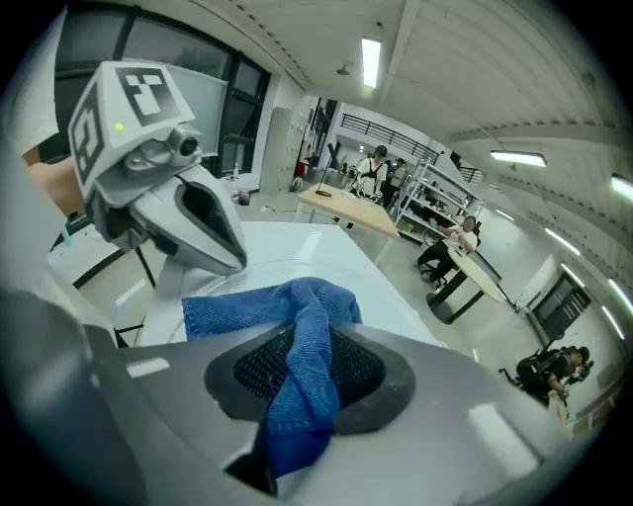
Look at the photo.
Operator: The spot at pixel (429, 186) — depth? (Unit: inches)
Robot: 105.1 in.
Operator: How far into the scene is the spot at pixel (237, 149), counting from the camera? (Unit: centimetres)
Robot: 241.4 cm.
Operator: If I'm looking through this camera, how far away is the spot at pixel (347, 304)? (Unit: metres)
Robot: 0.109 m.
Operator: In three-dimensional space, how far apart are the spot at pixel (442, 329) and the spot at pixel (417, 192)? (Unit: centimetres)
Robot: 297.0 cm.
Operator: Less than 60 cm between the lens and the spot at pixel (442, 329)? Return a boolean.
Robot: False
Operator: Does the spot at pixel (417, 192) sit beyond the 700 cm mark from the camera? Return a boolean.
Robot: False
